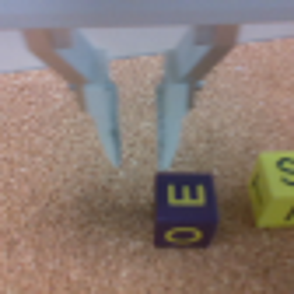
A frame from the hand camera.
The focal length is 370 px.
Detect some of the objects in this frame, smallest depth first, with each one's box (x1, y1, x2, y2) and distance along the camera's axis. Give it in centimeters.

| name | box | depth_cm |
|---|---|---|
| purple letter cube | [154, 172, 217, 248] | 21.0 |
| yellow letter cube | [248, 150, 294, 228] | 22.0 |

